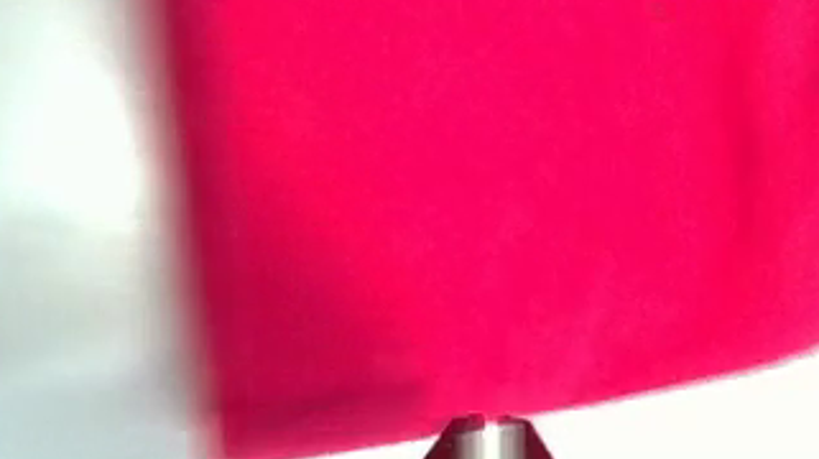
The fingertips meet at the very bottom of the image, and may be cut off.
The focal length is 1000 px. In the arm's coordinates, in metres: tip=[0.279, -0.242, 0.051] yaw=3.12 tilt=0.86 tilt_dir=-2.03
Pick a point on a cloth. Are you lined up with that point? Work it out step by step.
Cloth: at (636, 42)
Going straight down, the gripper lands at: (426, 408)
Error right in the image: about 0.041 m
Error up in the image: about 0.063 m
Image right, in the arm's axes = (cos(yaw), sin(yaw)) = (cos(3.12), sin(3.12)) = (-1.000, 0.022)
Image up, in the arm's axes = (-sin(yaw), cos(yaw)) = (-0.022, -1.000)
Move = error right * image right + error up * image up = 0.041 * (-1.000, 0.022) + 0.063 * (-0.022, -1.000) = (-0.042, -0.062) m
New position = tip + move = (0.279, -0.242) + (-0.042, -0.062) = (0.237, -0.304) m
Distance to move = sqrt((-0.042)^2 + (-0.062)^2) = 0.075 m
Lined up (within 0.02 m)? 0.075 >= 0.02, so no
